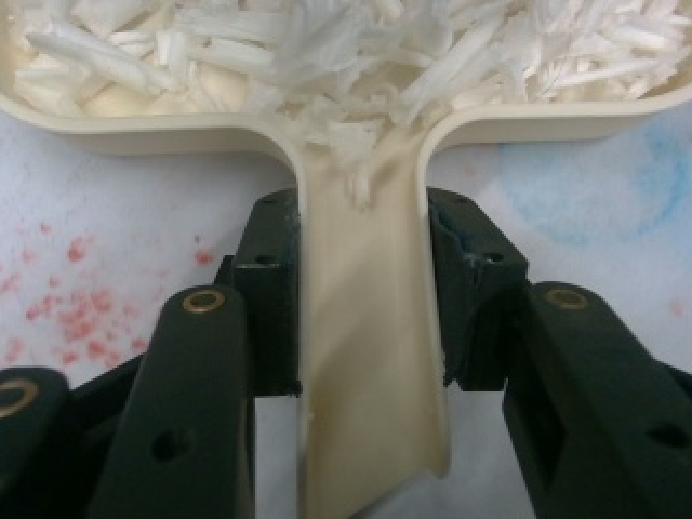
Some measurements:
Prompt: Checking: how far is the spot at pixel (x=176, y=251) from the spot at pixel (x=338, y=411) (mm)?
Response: 56 mm.

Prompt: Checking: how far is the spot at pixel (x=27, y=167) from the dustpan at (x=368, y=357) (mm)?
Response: 101 mm.

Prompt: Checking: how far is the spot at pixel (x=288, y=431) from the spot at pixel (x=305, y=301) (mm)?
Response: 31 mm.

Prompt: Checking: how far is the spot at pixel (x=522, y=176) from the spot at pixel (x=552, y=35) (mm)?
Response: 32 mm.

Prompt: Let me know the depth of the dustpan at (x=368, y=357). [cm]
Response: 9.8 cm.

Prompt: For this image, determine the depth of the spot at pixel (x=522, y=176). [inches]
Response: 4.6 in.

